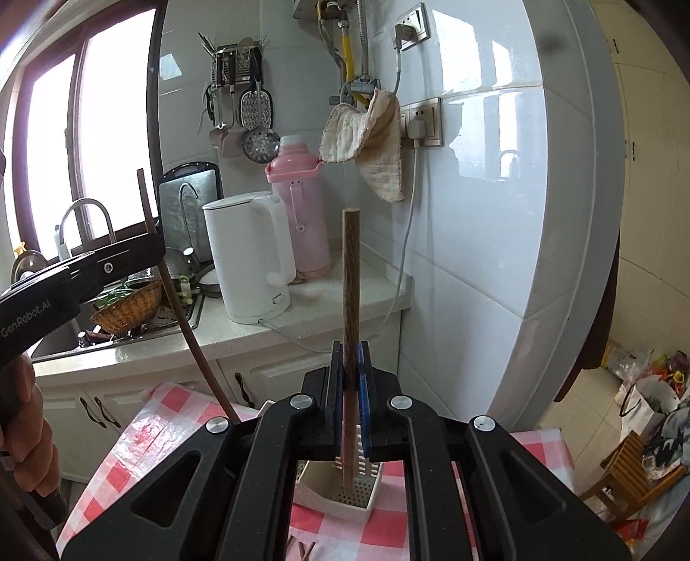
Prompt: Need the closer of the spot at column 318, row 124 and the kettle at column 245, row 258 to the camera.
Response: The kettle at column 245, row 258.

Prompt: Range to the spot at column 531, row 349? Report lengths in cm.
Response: Approx. 36.0 cm.

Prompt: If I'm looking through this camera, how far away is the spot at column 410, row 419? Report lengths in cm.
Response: Approx. 7.0 cm.

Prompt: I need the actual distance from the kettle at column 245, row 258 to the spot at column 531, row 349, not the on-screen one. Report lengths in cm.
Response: Approx. 53.3 cm.

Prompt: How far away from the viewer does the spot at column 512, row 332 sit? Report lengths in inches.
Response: Approx. 12.9 in.

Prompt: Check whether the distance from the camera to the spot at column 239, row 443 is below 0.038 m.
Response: No.

